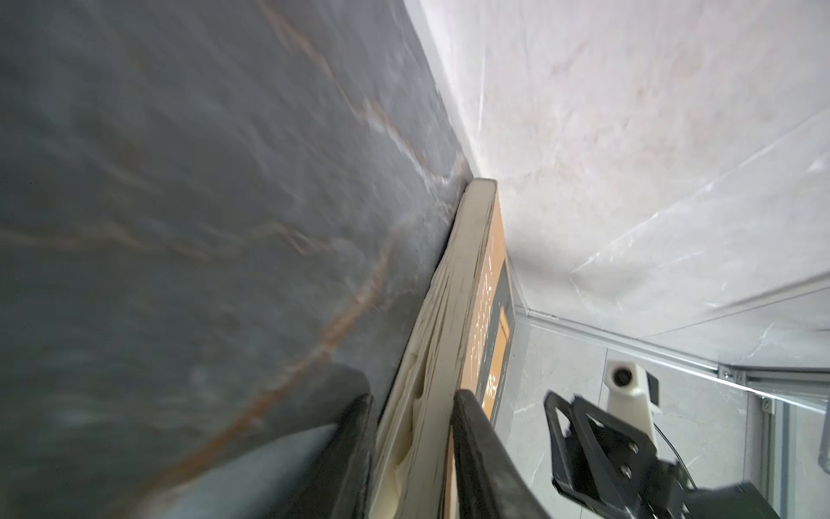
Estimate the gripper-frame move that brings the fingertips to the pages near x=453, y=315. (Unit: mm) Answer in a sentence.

For the tool tip to get to the pages near x=453, y=315, move it 16 mm right, 17 mm up and 26 mm forward.

